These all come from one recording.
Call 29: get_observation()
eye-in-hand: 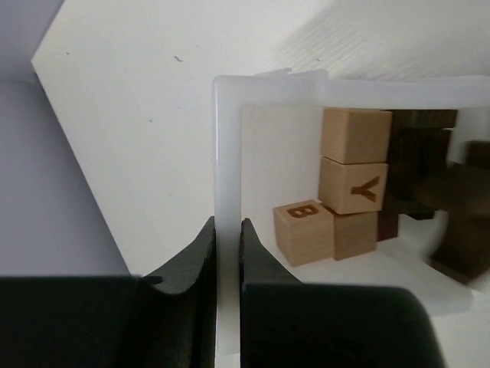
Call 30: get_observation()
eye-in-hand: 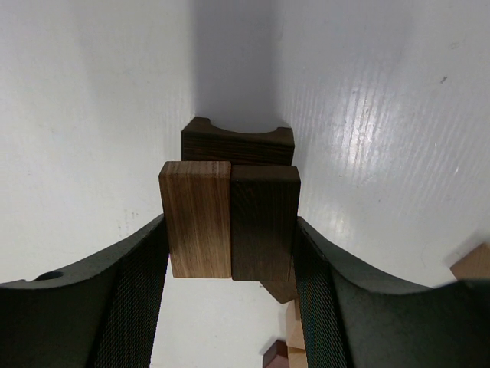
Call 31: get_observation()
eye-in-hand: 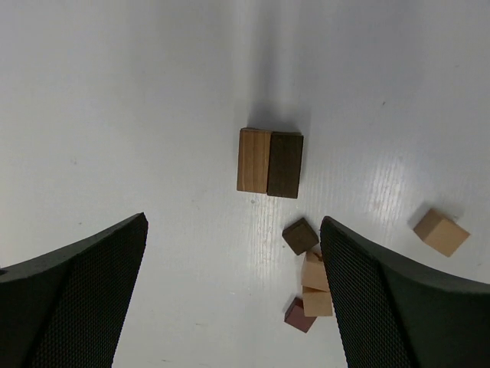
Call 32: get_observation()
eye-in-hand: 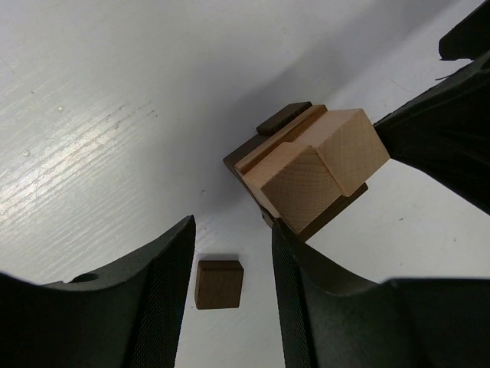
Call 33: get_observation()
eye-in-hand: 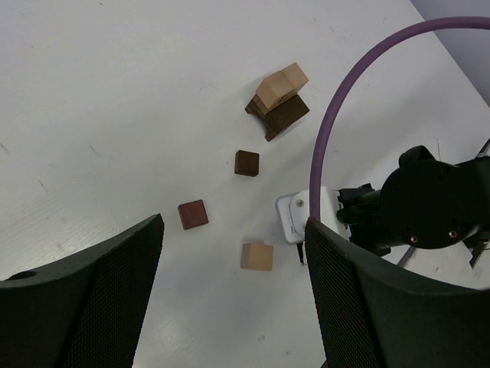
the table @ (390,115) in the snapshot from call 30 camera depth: 6.6 inches
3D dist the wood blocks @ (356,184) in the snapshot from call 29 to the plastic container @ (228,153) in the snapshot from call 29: 4.4 inches
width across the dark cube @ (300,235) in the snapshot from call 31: 1.3 inches
